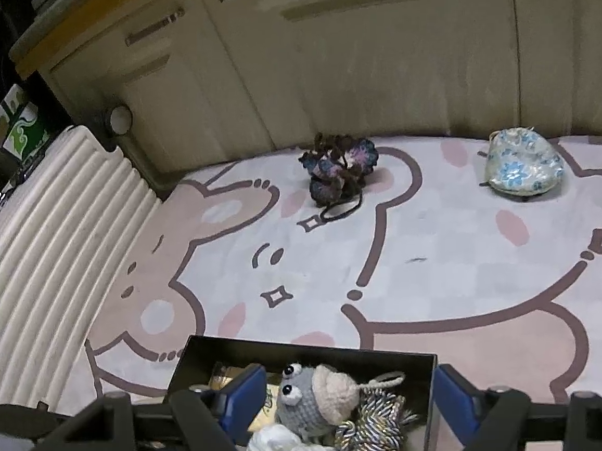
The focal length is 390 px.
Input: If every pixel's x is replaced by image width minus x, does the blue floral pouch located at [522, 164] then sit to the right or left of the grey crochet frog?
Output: left
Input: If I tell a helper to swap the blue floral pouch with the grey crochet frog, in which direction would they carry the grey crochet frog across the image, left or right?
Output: right
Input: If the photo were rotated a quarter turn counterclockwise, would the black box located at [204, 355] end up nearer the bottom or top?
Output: bottom
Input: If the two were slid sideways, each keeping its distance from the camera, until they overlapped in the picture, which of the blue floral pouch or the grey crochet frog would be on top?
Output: the grey crochet frog
